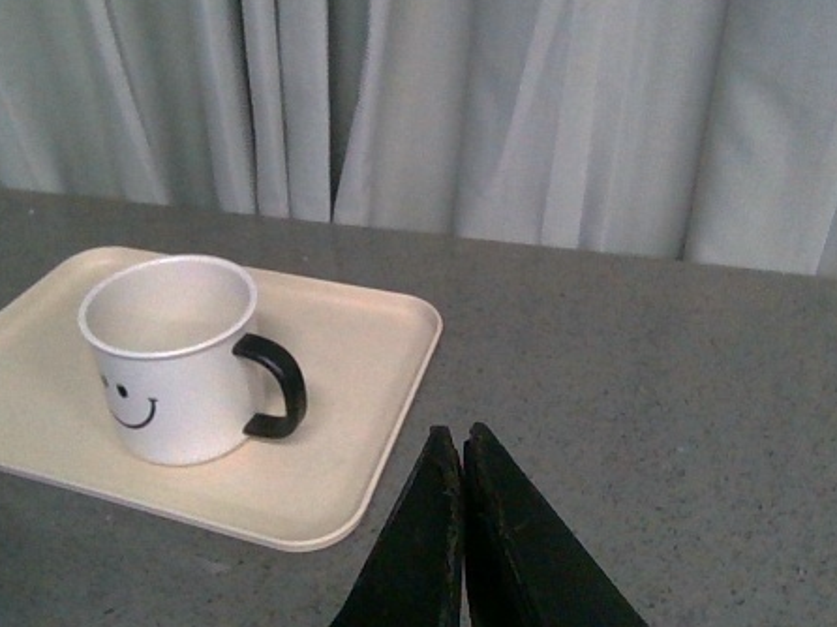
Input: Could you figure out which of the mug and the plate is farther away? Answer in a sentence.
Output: Seen from the camera, of the mug and the plate the further one is the plate.
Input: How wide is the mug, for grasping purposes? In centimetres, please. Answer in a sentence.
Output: In reality, the mug is 7.9cm wide.
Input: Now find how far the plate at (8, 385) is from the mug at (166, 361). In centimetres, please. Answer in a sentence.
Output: The distance of the mug from the plate is about 18.2cm.
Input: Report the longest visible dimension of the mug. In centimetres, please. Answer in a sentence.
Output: At its longest, the mug measures roughly 12.0cm.
